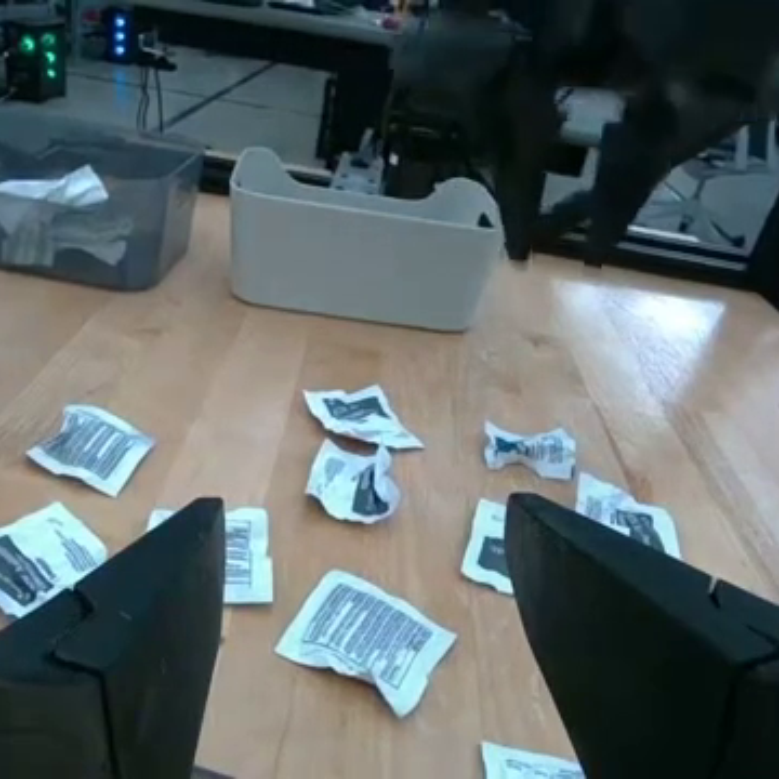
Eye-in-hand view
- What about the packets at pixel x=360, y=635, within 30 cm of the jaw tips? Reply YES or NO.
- YES
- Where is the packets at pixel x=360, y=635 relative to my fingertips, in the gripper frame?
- right 1.3 cm, down 11.7 cm, forward 11.9 cm
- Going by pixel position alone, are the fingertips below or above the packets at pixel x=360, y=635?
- above
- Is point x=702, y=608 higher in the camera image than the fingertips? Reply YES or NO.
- NO
